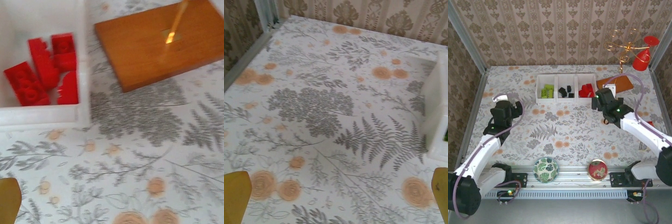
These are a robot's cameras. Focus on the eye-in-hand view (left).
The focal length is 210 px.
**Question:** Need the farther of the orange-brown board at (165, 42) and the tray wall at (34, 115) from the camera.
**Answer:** the orange-brown board

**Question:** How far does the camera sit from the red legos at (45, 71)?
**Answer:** Depth: 27.6 centimeters.

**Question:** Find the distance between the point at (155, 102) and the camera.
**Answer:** Approximately 29.5 centimeters.

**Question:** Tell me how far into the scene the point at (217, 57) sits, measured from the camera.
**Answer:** About 31.5 centimeters.

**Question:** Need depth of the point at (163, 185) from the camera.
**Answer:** Around 25.2 centimeters.

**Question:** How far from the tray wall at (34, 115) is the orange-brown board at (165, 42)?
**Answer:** About 21.3 centimeters, straight-line.

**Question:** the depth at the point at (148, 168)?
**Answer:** About 25.9 centimeters from the camera.

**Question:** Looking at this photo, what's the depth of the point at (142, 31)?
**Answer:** Looks like 32.1 centimeters.

